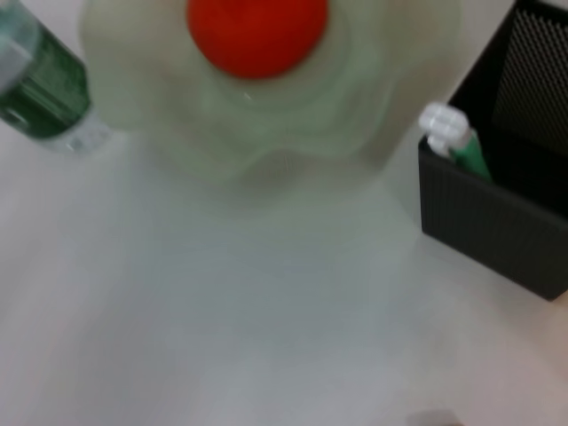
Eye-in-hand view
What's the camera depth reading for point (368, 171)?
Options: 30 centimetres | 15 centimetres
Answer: 30 centimetres
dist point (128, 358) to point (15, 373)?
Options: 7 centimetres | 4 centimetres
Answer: 7 centimetres
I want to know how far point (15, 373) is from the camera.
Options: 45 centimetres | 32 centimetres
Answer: 32 centimetres
